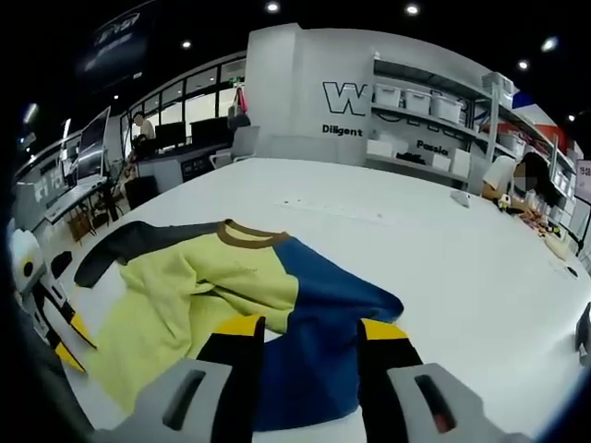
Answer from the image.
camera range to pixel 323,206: 18.4 inches
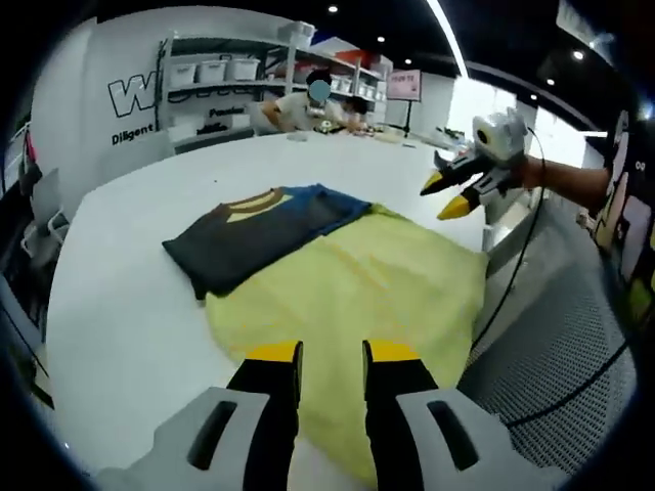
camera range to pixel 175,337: 6.5 inches
